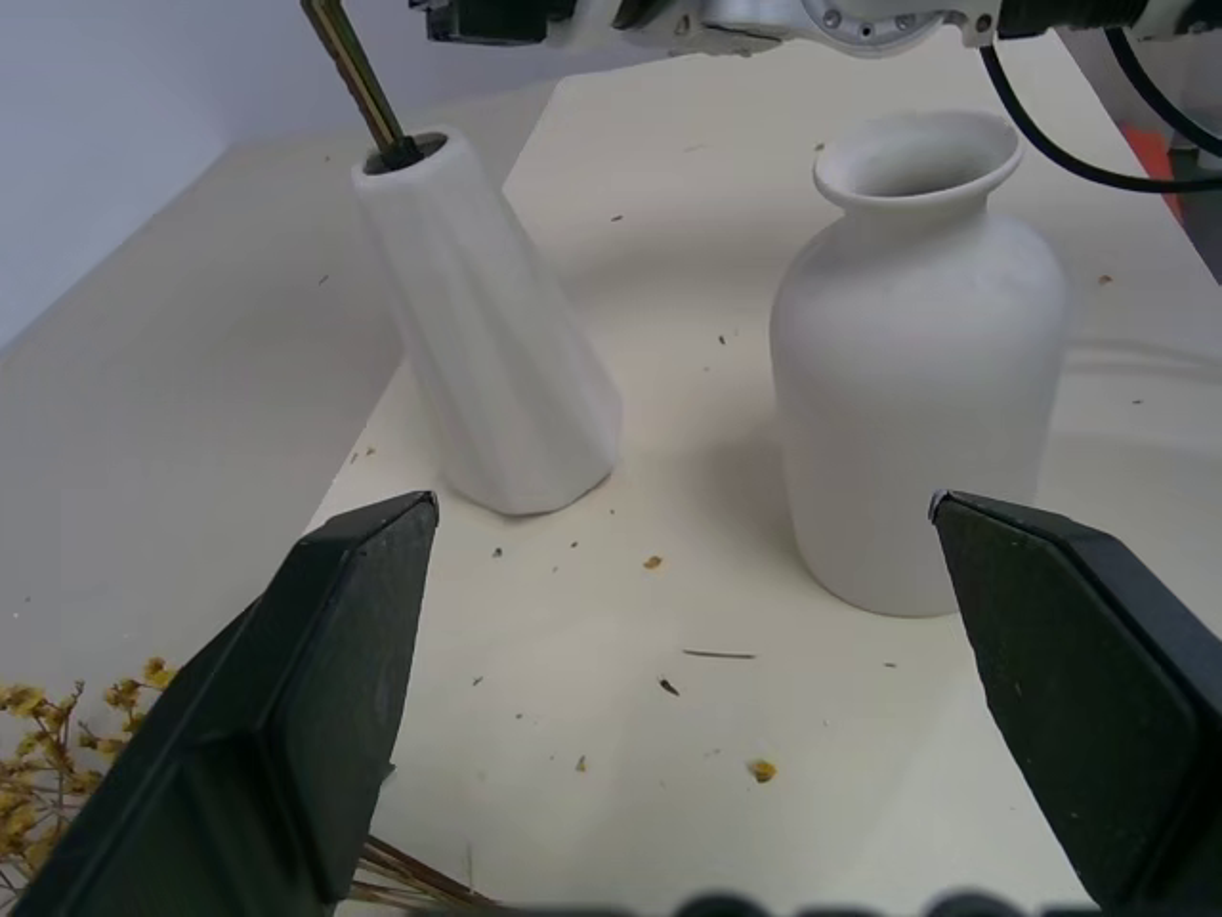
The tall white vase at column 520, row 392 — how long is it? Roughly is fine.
roughly 15 centimetres
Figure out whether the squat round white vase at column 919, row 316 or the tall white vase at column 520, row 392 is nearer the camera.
the squat round white vase
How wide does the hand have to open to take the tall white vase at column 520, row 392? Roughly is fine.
roughly 6 centimetres
